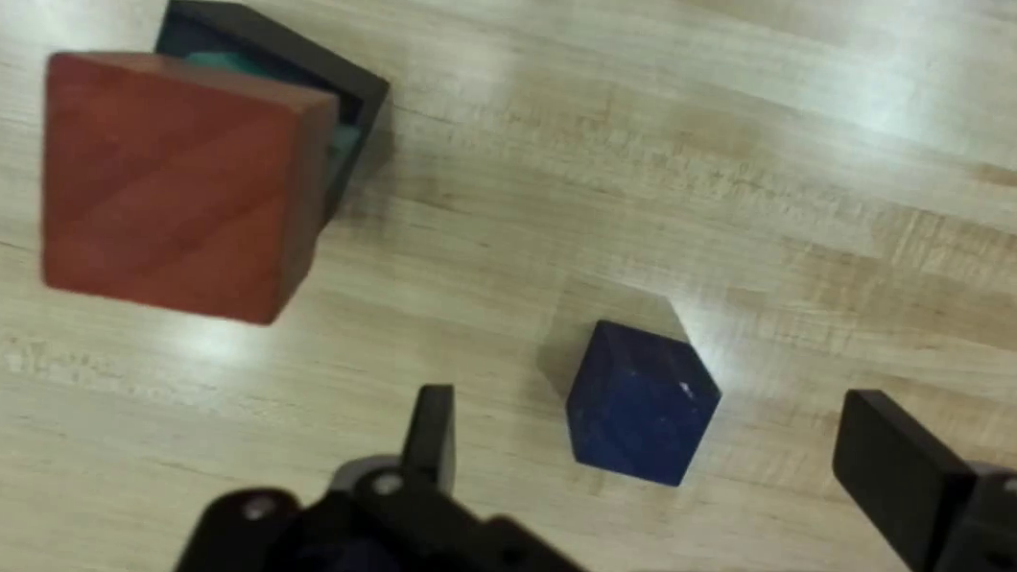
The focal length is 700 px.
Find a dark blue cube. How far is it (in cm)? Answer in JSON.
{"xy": [639, 409], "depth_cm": 29.7}
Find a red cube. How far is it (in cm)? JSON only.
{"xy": [167, 192], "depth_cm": 14.9}
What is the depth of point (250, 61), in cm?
22.4
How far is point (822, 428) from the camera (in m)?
0.362
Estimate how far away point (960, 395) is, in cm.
35.4
